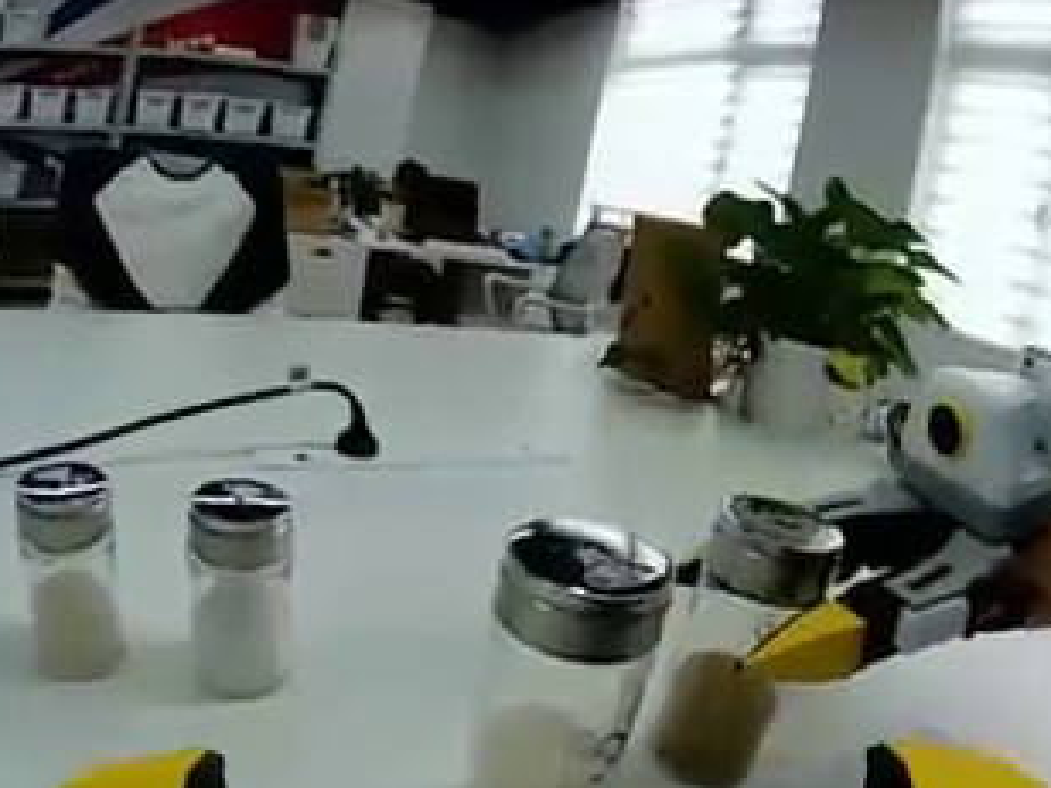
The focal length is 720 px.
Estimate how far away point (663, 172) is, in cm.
366.2
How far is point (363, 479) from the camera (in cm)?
54.1
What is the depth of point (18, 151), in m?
3.45
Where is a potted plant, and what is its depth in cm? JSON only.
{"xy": [820, 281], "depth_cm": 89.6}
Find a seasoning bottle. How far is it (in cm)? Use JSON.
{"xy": [585, 588], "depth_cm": 19.8}
